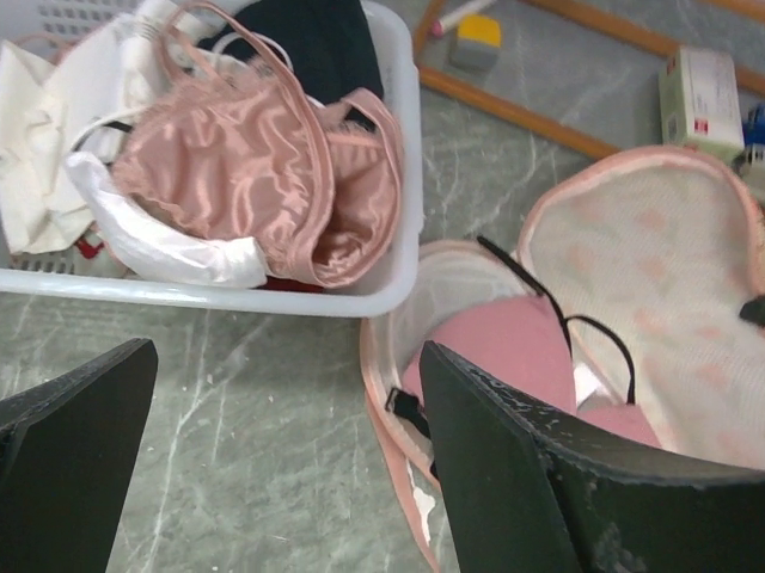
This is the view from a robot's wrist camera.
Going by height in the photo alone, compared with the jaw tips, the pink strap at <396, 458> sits lower.
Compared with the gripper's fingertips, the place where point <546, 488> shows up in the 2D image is lower.
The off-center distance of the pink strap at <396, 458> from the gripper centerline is 3 in to the right.
